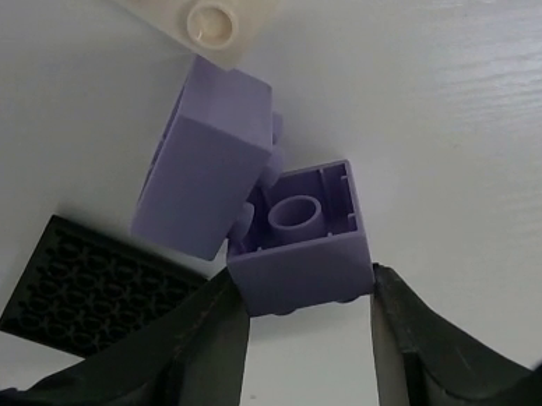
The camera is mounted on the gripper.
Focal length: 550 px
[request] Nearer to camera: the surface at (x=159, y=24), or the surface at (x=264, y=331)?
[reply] The surface at (x=159, y=24)
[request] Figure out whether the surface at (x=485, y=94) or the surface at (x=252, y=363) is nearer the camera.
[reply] The surface at (x=485, y=94)
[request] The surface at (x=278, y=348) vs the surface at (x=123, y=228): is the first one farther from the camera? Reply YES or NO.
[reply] YES
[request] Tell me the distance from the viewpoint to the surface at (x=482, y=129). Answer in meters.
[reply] 0.136m
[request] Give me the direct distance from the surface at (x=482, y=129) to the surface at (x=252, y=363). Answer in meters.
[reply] 0.110m
